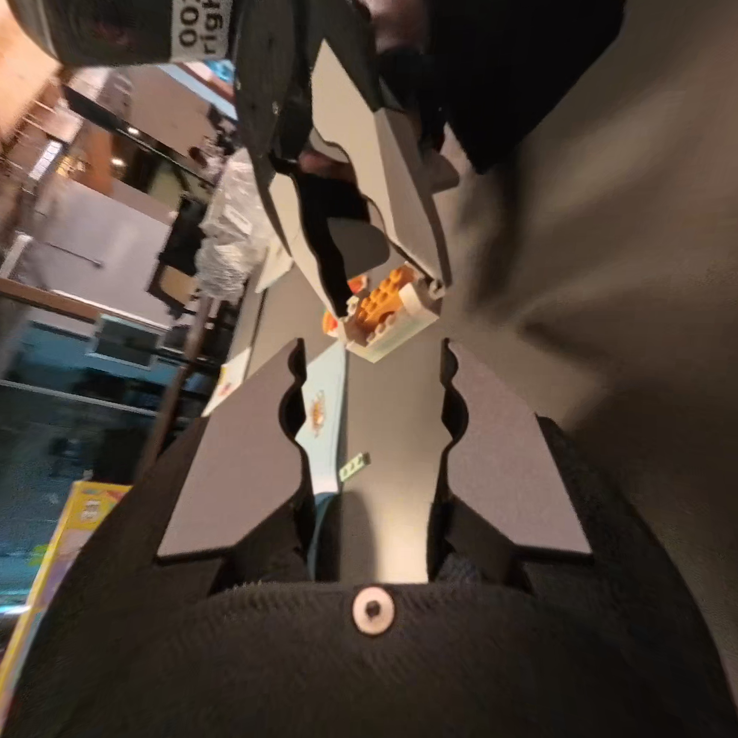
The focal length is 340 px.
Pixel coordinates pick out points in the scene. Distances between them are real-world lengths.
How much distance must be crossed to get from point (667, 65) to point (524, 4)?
0.077 metres

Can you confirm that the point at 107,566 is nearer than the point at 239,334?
Yes

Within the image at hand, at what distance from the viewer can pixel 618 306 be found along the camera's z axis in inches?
4.60

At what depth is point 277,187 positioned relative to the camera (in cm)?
18.6

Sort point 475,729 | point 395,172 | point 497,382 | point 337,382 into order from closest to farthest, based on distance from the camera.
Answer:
point 475,729, point 497,382, point 395,172, point 337,382

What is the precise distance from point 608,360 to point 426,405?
86mm

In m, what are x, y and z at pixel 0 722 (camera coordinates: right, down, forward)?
(-0.286, 0.274, 0.269)

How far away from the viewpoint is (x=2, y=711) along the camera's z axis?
271 mm

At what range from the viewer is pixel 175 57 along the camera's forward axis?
16.2 cm

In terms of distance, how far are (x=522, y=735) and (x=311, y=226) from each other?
0.614ft

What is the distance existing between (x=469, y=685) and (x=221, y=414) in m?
0.078

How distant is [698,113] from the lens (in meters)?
0.116

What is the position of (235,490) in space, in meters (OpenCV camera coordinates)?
(-0.028, 0.025, 0.072)

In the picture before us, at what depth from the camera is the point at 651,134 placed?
0.127 meters

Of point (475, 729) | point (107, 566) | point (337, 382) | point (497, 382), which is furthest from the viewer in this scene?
point (337, 382)

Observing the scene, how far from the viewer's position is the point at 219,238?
2.208 ft

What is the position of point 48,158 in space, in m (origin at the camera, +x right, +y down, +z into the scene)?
(-4.277, -2.795, 4.750)

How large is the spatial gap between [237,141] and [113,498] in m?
3.641

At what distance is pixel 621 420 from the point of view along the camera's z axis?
10.5 cm

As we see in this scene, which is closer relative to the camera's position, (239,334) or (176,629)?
(176,629)

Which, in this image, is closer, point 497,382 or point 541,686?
point 541,686

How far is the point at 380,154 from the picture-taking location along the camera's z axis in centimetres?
12.6
